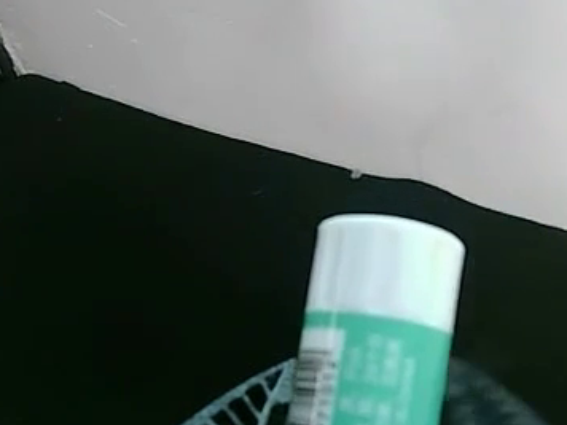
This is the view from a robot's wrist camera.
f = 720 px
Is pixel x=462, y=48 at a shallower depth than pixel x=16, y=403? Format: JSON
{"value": true}

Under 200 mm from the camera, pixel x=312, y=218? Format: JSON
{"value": false}

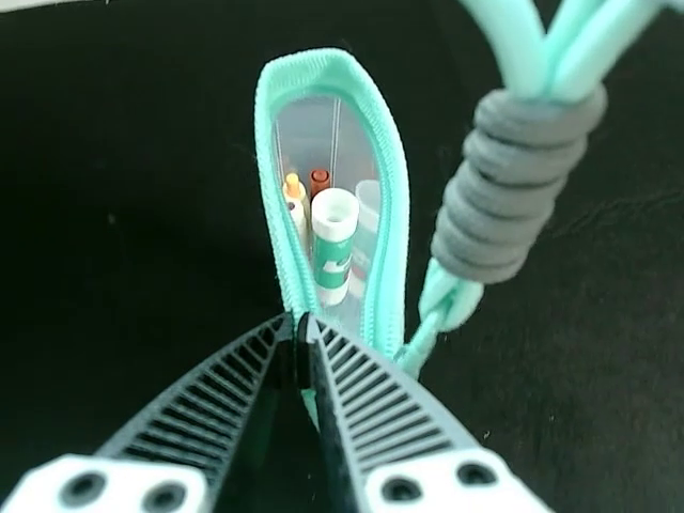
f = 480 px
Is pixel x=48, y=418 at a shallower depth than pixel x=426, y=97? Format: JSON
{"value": true}

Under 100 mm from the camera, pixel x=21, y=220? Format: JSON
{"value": false}

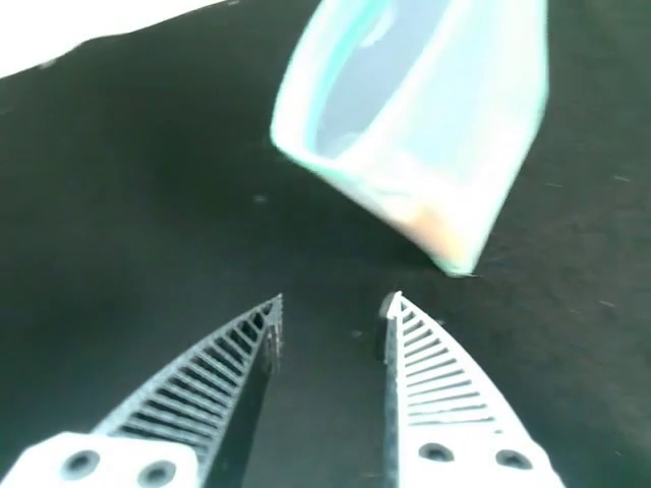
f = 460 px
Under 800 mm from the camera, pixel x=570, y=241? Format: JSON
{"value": true}

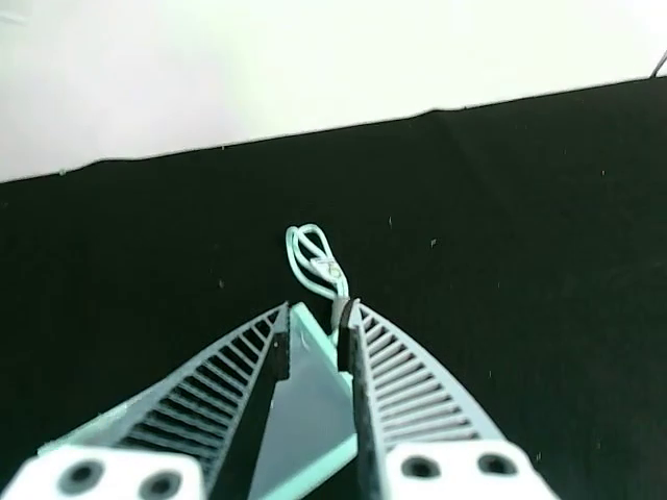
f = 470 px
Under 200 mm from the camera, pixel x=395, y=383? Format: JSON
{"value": true}

